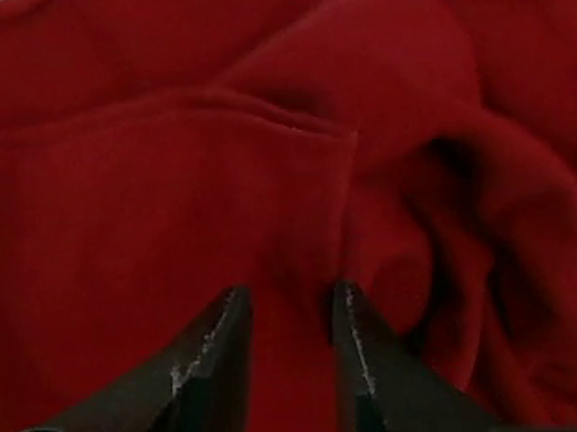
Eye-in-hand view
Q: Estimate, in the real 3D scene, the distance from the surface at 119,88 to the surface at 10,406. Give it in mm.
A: 100 mm.
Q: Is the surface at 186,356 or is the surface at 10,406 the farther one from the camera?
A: The surface at 10,406.
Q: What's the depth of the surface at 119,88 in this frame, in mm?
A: 232 mm.
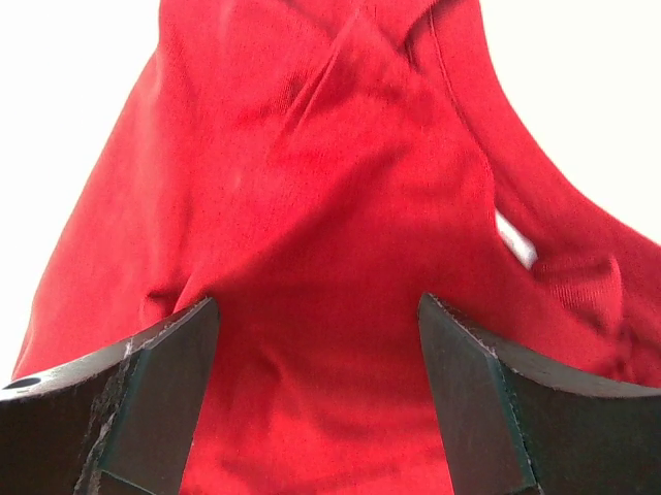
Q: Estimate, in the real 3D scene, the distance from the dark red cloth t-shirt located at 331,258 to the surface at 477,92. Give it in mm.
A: 74 mm.
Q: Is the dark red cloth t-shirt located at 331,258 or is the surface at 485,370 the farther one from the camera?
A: The dark red cloth t-shirt located at 331,258.
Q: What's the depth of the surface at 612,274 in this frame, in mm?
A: 127 mm.
